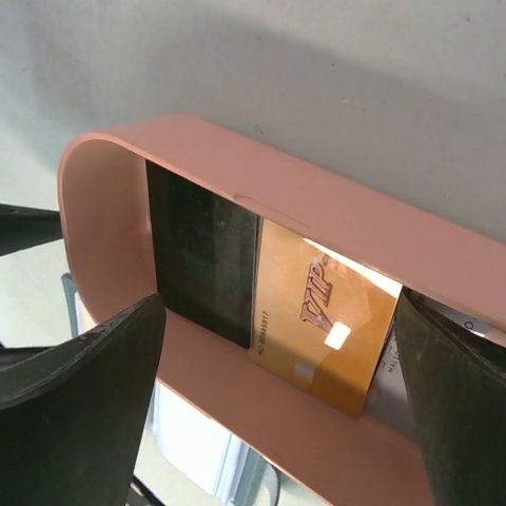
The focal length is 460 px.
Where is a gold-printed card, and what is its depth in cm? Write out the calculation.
Pixel: (324, 299)
Opposite edges: (255, 291), (381, 351)
Apparent size = √((381 - 255)² + (351 - 291)²) = 140 px
Actual size ≈ 5.2 cm
Depth = focal length × actual size / apparent size = 460 × 5.2 / 140 = 17.1 cm
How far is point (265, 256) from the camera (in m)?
0.166
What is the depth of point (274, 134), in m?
0.159
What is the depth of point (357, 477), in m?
0.163
